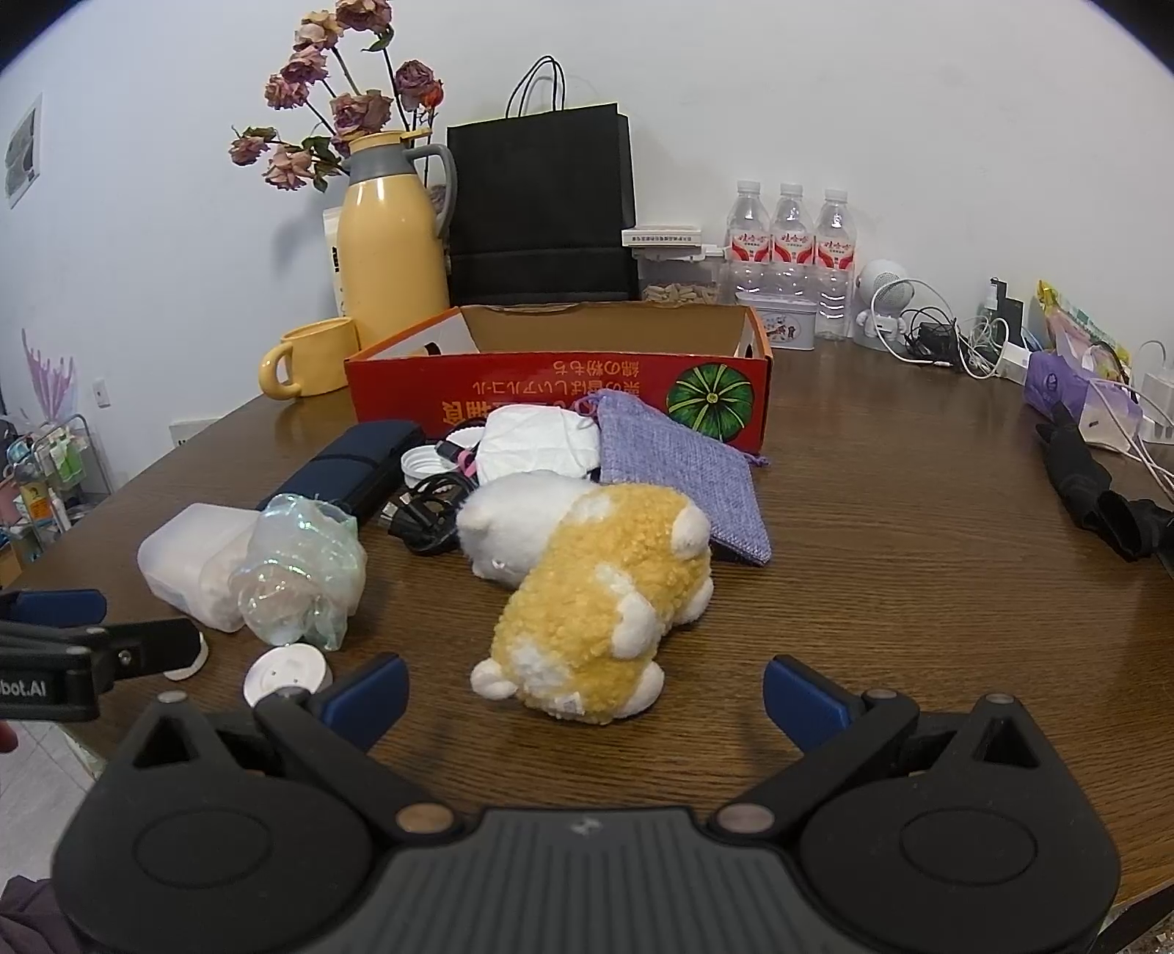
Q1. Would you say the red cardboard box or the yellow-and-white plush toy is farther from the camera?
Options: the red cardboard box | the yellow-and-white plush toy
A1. the red cardboard box

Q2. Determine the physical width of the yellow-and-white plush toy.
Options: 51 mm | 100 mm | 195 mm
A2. 51 mm

